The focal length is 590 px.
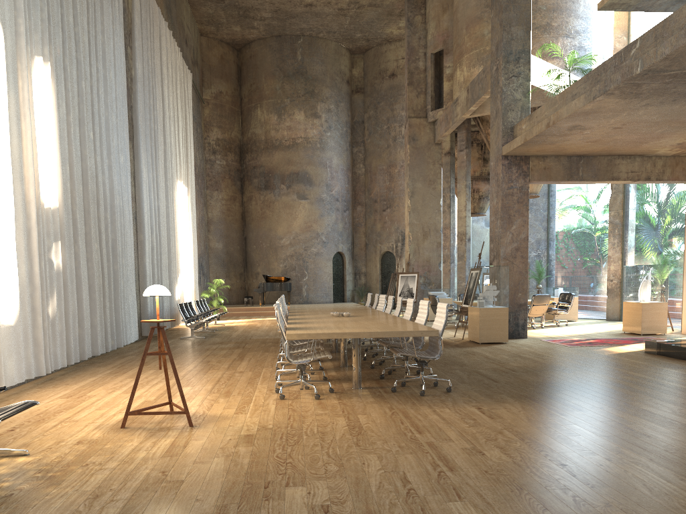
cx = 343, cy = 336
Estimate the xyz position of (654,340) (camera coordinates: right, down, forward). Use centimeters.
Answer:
(514, 6, 970)

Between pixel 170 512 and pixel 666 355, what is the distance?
28.7 ft

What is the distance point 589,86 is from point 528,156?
321 centimetres

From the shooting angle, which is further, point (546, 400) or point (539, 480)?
point (546, 400)

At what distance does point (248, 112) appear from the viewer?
84.2ft

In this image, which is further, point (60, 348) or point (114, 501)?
point (60, 348)

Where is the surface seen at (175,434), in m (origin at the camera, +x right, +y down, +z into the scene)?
(-1.44, 0.84, 5.05)

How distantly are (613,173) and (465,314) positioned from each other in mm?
4345

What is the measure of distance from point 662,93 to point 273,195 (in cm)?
1878

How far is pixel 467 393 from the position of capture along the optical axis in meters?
6.68

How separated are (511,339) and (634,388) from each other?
18.8 ft

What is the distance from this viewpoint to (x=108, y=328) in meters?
10.7

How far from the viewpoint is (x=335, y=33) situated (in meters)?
24.4

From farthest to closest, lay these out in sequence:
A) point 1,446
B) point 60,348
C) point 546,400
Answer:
point 60,348 → point 546,400 → point 1,446

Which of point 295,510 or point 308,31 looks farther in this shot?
point 308,31

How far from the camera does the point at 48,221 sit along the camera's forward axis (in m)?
8.29

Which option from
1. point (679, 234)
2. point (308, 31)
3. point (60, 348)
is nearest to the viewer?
point (60, 348)

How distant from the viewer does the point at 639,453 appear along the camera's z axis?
14.1ft

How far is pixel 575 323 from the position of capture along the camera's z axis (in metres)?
16.6

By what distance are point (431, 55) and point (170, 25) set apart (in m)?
8.14

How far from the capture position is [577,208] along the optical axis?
3526cm

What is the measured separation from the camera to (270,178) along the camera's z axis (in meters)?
25.3

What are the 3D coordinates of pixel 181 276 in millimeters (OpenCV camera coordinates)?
(-4928, -1823, 17934)
